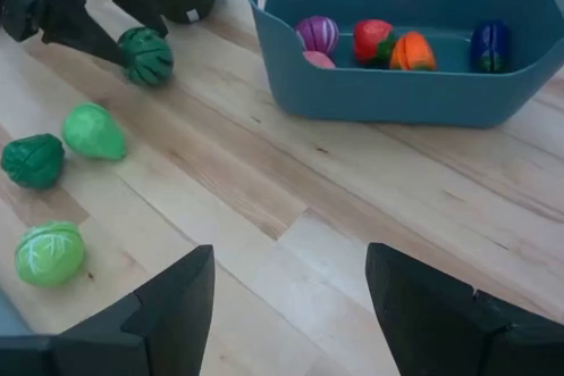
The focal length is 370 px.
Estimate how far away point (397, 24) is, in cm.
43.6
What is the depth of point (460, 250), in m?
0.289
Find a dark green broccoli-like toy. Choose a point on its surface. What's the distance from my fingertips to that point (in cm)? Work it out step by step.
Where the fingertips would meet: pixel (292, 256), depth ≈ 10.9 cm
Dark green broccoli-like toy: pixel (32, 157), depth ≈ 32.8 cm
Forward = object depth - fingertip depth = 32.8 - 10.9 = 21.9 cm
Right of the fingertips ≈ -21.1 cm
Down from the fingertips ≈ -5.1 cm
Distance = √(forward² + right² + down²) = √(21.9² + (-21.1)² + (-5.1)²) = 30.8 cm
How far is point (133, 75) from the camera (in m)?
0.393
